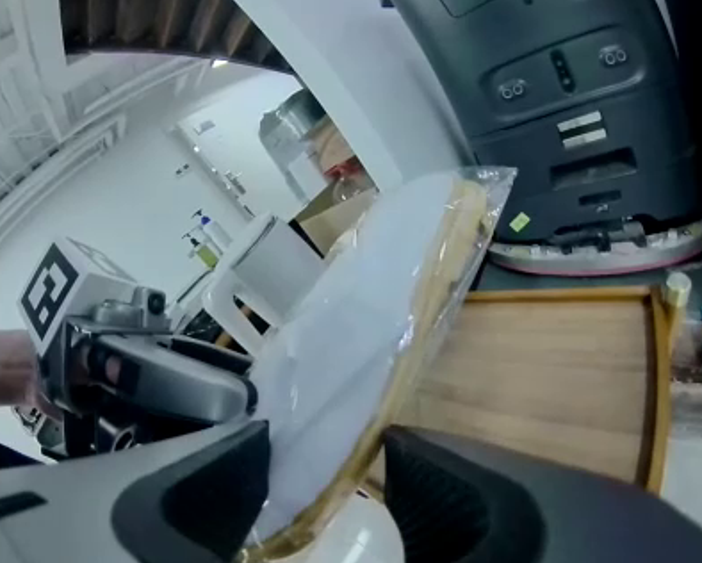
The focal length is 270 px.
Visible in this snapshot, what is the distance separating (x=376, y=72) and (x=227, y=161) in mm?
3114

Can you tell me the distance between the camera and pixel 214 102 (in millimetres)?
3018

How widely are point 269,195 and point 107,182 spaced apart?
6.472ft

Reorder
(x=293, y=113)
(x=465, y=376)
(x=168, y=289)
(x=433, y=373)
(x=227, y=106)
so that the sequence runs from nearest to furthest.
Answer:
(x=465, y=376) < (x=433, y=373) < (x=293, y=113) < (x=168, y=289) < (x=227, y=106)

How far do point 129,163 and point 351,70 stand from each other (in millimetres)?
3235

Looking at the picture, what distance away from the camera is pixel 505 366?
0.275m

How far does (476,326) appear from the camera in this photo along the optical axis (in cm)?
33.7

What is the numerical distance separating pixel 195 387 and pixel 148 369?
0.029m

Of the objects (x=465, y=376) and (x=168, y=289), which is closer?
(x=465, y=376)

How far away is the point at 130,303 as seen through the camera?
17.6 cm

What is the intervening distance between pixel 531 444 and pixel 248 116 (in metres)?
4.225

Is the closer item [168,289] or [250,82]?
[168,289]

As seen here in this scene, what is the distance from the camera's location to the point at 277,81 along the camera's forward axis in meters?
3.515

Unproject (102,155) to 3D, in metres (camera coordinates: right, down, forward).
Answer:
(-2.773, -1.486, 2.215)

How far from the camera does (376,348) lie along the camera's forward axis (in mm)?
100

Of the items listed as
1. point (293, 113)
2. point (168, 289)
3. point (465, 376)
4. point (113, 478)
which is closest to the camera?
point (113, 478)

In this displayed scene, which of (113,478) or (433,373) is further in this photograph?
(433,373)

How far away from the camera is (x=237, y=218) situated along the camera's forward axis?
124.19 inches

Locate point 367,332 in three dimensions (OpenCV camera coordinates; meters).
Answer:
(0.007, 0.020, 0.104)

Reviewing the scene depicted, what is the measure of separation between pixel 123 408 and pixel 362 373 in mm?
180

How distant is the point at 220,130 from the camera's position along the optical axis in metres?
3.071

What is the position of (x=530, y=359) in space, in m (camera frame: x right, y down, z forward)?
(0.197, 0.082, 0.260)

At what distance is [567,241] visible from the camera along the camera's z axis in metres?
0.625
